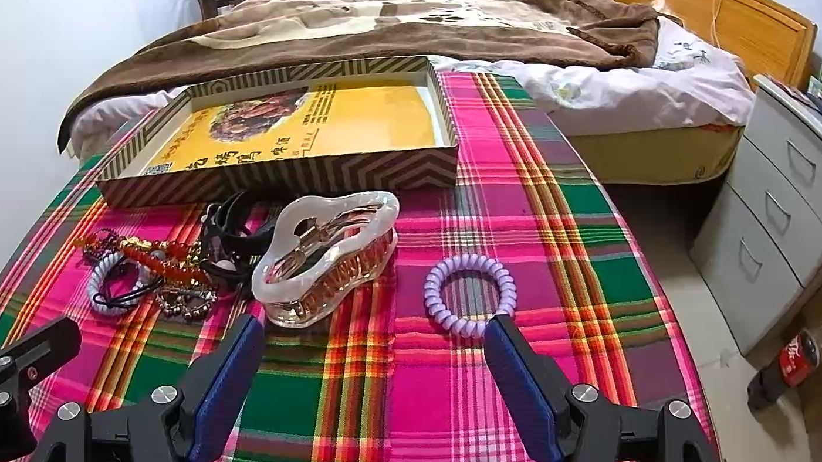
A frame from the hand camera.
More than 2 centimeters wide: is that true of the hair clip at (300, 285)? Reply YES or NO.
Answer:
YES
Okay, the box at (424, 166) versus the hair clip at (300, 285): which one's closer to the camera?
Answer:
The hair clip
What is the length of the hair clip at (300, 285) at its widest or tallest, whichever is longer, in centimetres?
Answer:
9.1 centimeters
